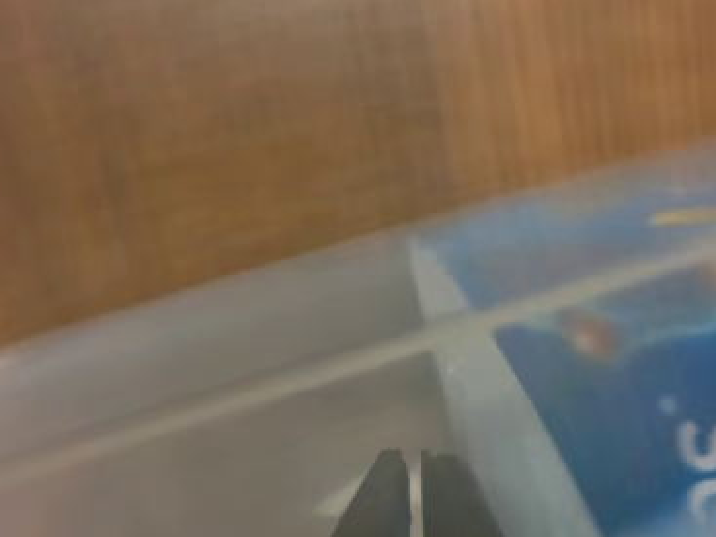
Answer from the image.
Quick one: depth of pixel <373, 16>?
(A) 9.8 centimeters
(B) 4.6 centimeters
A
Distance of pixel <135, 498> from the lens?
(A) 11.2 centimeters
(B) 7.6 centimeters
A
what depth is pixel <494, 194> at
(A) 10.5 centimeters
(B) 18.9 centimeters
(C) 34.2 centimeters
A
